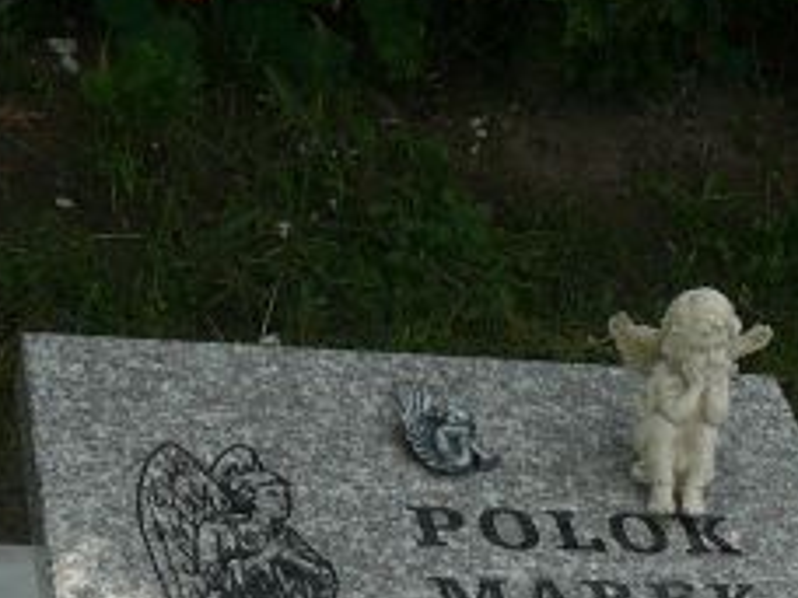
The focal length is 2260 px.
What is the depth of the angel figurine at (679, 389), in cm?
171.0
